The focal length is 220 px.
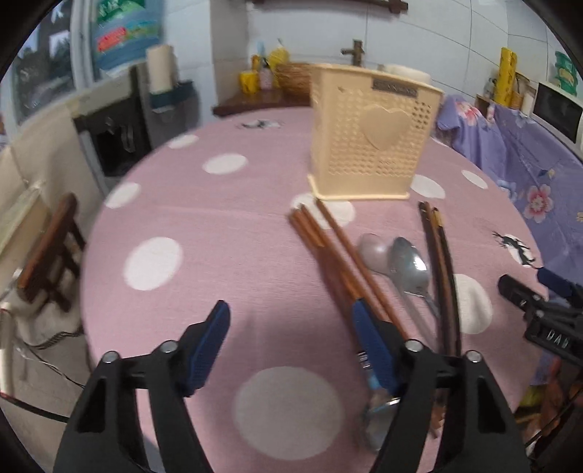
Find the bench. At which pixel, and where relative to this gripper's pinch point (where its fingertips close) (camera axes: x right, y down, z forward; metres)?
(219,226), offset (-0.079, -0.054, 0.102)

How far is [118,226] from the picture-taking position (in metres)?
0.24

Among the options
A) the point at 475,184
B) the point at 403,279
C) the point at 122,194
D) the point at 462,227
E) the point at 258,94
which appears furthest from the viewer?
the point at 258,94

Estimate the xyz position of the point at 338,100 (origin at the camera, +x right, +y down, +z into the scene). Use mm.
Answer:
(42, -131, 170)

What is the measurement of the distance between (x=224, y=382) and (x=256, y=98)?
893mm

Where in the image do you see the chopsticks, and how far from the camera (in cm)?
[337,257], 19.8 cm

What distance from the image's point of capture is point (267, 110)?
1.857 ft

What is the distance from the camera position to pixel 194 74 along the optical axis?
2.013 ft

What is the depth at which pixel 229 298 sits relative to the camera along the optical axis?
6.87 inches

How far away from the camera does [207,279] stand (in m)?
0.19

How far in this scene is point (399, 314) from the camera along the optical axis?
6.42 inches

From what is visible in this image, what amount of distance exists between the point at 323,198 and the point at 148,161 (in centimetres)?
36.9

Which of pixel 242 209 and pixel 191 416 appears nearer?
pixel 191 416

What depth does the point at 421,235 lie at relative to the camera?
0.734 ft

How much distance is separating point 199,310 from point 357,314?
0.13 metres

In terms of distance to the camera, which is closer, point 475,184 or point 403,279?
point 403,279

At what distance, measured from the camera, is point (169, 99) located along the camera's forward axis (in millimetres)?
522

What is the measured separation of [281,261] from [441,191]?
281mm

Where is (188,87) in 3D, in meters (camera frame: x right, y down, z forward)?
(-0.367, -0.558, 0.587)
